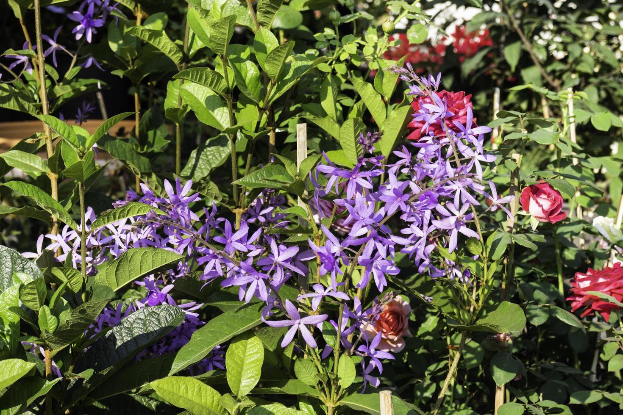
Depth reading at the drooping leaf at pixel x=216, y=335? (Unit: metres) Approximately 0.745 meters.
